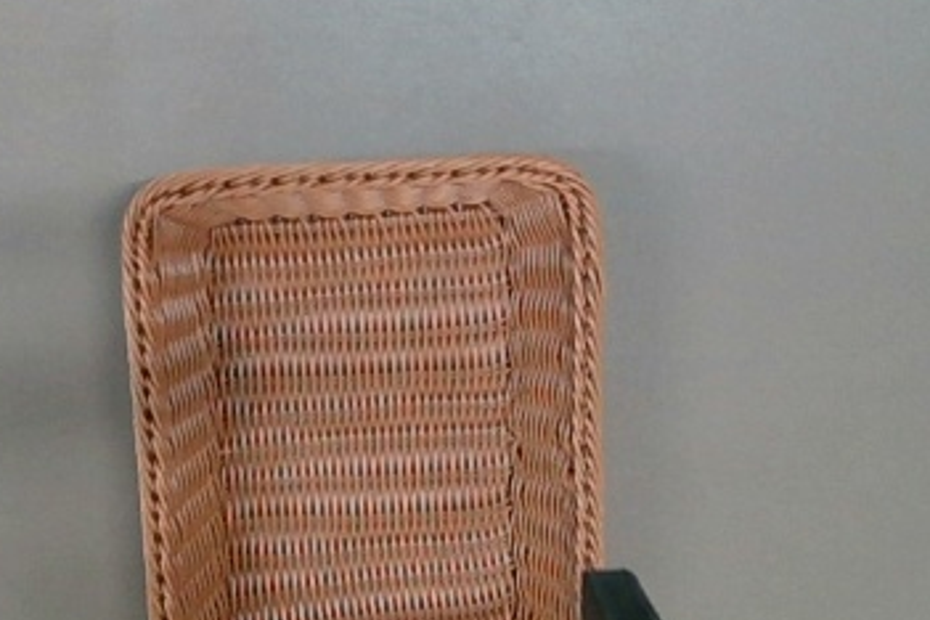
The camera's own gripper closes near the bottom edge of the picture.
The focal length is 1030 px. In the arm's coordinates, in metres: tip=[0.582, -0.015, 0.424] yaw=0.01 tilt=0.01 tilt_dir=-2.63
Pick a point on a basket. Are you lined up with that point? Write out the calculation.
Basket: pixel (369, 340)
Going straight down, the gripper lands at: (326, 237)
Offset right in the image ≈ 0.023 m
Offset up in the image ≈ -0.059 m
Image right, in the arm's axes = (cos(yaw), sin(yaw)) = (cos(0.01), sin(0.01)) = (1.000, 0.010)
Image up, in the arm's axes = (-sin(yaw), cos(yaw)) = (-0.010, 1.000)
Move = offset right × image right + offset up × image up = 0.023 × (1.000, 0.010) + (-0.059) × (-0.010, 1.000) = (0.024, -0.059) m
Goal = tip + move = (0.582, -0.015) + (0.024, -0.059) = (0.606, -0.074) m
Distance to move = √(0.024² + (-0.059)²) = 0.064 m
Lined up (within 0.02 m)? 0.064 ≥ 0.02, so no
